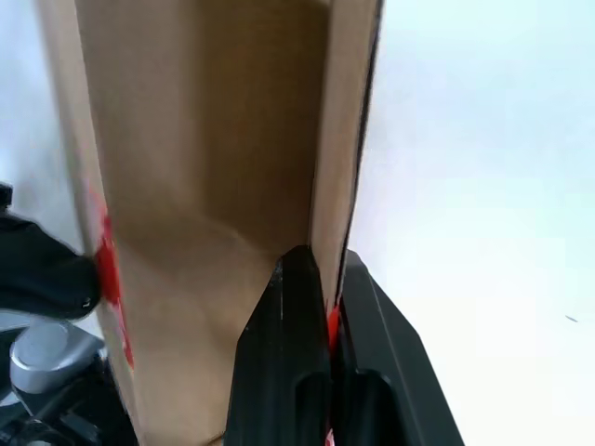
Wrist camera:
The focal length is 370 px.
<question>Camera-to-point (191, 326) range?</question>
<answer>Maybe 105 millimetres.</answer>
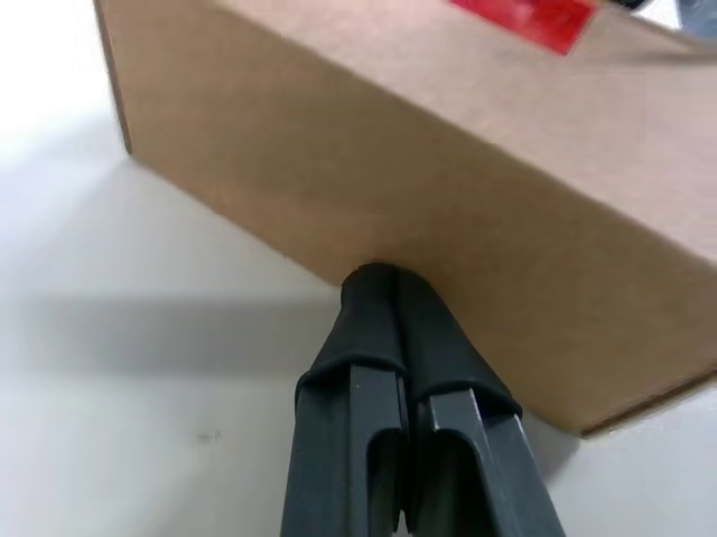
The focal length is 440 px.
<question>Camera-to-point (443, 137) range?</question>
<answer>Maybe 70 millimetres.</answer>
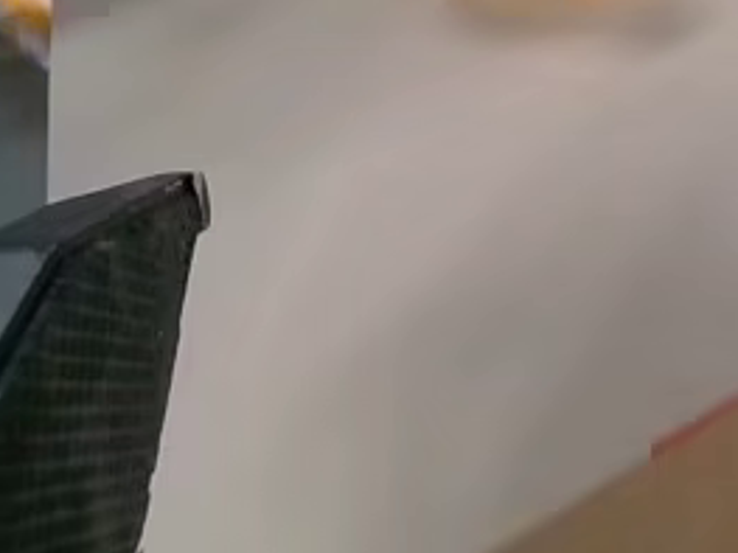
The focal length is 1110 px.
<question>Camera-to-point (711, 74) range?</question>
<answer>Maybe 391 millimetres.</answer>
